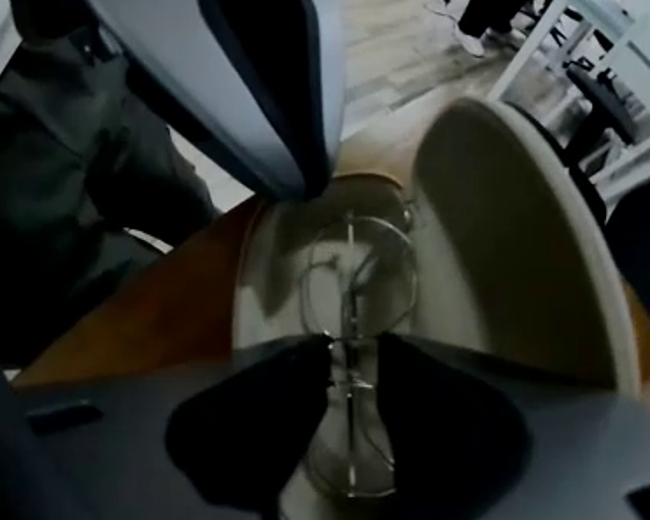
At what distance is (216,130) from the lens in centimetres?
7.0

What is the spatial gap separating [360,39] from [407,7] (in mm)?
653

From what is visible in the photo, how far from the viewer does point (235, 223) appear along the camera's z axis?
0.143m

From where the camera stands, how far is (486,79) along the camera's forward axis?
3.782ft

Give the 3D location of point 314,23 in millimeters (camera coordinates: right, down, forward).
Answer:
(-6, -86, 74)

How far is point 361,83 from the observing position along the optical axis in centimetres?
107.2

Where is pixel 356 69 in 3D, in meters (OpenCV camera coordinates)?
(0.142, -0.946, 1.090)

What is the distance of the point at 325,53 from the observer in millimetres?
81

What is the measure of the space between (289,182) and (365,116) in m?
1.131

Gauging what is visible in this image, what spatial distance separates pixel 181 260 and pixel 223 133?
3.52 inches

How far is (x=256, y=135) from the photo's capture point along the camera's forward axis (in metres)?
0.077

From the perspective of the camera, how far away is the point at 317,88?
85 millimetres

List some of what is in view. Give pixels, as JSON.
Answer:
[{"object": "glasses", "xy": [354, 277]}]

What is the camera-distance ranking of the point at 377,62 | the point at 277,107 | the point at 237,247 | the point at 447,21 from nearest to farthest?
the point at 277,107
the point at 237,247
the point at 377,62
the point at 447,21

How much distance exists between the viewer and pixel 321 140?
0.305 ft

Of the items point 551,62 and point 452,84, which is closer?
point 452,84

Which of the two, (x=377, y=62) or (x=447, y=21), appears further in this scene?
(x=447, y=21)

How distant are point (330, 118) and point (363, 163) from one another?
66 mm
